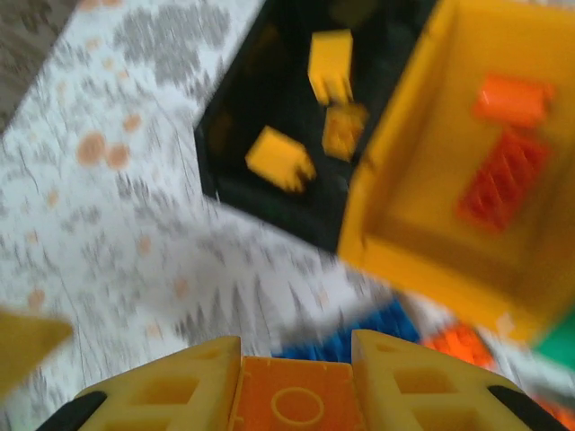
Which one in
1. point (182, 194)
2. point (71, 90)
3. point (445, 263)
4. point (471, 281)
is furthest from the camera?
point (71, 90)

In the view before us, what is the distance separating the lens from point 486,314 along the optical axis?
20.1cm

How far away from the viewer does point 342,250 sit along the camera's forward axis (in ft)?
0.755

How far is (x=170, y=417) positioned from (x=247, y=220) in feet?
0.812

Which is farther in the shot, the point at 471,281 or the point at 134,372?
the point at 471,281

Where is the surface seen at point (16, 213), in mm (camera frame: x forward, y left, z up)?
(388, 306, 2)

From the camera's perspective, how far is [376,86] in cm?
29.4

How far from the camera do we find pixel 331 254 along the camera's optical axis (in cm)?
23.9

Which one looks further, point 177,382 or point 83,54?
point 83,54

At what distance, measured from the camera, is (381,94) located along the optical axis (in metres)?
0.209

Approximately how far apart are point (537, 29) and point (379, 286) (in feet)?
0.612

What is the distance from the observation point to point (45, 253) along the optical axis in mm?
361

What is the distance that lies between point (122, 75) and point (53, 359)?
30.2 cm

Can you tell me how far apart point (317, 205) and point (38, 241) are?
0.997 ft

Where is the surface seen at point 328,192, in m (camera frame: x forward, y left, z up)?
(0.284, -0.031, 0.018)

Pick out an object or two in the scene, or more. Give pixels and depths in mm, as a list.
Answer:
- red-orange brick (296, 405): 70 mm
- black bin (269, 90): 291 mm
- yellow-orange bin (431, 171): 262 mm

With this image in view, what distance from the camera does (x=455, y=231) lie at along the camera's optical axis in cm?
24.8

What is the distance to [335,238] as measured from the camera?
0.750ft
